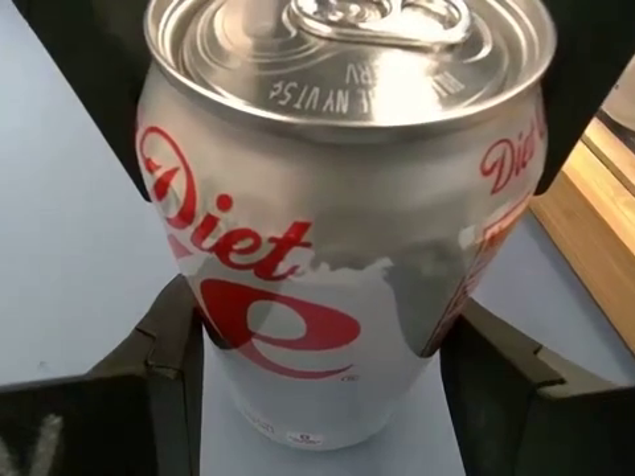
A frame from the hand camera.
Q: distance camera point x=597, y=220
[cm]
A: Maybe 16.0 cm.
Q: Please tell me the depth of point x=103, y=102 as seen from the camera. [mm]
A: Somewhere near 64 mm.
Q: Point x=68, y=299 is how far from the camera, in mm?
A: Roughly 155 mm from the viewpoint.
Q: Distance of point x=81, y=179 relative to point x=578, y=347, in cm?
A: 21.9 cm
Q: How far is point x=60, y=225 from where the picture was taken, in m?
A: I'd estimate 0.178 m.
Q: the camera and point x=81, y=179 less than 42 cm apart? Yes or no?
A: Yes
